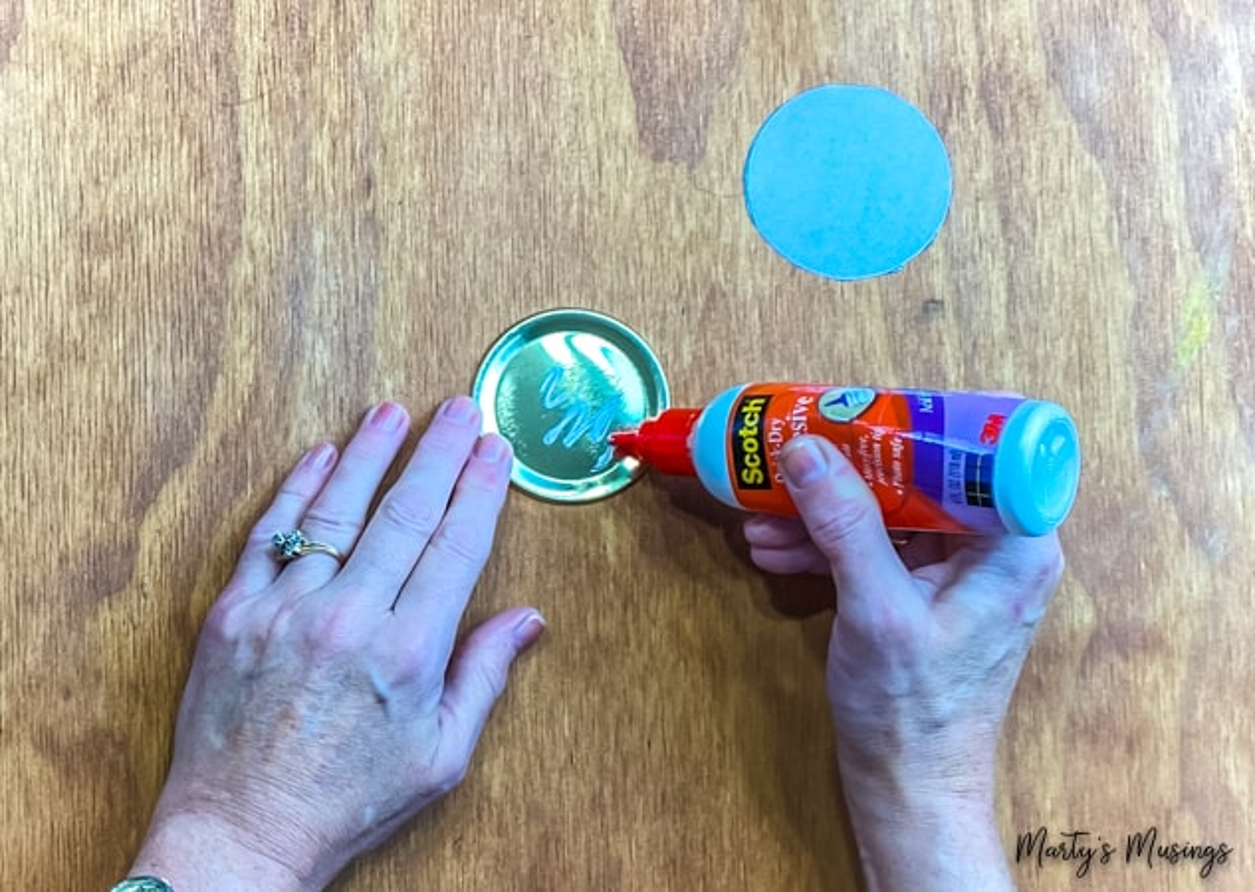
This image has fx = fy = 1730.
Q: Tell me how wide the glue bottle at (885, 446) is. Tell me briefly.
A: Close to 4.1 centimetres.
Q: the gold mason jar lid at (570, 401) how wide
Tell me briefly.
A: Around 6.9 centimetres, I'd say.
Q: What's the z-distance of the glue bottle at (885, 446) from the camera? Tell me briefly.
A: About 54.1 centimetres from the camera.
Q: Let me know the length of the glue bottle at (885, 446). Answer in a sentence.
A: That's around 14.5 centimetres.
